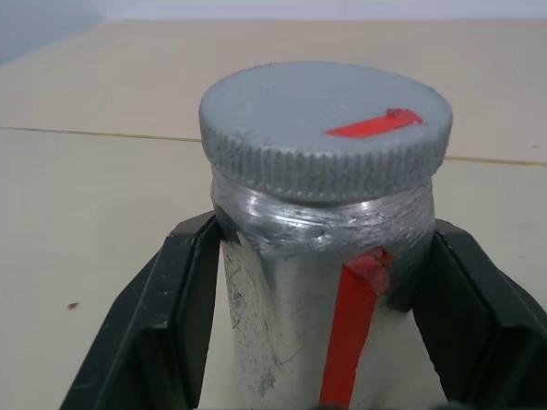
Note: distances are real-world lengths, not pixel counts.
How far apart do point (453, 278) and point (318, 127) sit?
0.038 meters

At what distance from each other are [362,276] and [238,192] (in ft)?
0.091

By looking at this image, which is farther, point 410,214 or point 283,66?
point 283,66

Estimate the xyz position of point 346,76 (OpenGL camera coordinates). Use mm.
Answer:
(17, 31, -86)

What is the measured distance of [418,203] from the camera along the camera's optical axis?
68mm

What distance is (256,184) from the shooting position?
6.4 cm

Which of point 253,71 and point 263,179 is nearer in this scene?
point 263,179

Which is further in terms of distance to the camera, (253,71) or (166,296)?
(253,71)

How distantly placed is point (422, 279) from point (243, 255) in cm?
3.9

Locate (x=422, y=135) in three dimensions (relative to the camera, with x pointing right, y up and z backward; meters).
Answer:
(0.025, 0.012, -0.061)

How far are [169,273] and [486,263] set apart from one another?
60 millimetres

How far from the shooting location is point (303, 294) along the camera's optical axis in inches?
2.77

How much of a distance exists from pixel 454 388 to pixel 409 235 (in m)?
0.032

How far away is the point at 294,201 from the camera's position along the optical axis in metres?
0.064

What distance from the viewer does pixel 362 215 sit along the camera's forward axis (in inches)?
2.52

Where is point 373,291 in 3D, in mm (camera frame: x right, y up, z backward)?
(19, -17, -69)

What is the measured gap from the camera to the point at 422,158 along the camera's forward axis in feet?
0.202

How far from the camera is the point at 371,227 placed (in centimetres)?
6.5

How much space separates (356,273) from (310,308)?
0.041 feet

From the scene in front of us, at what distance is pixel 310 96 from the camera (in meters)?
0.077

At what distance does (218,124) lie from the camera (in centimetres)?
6.5
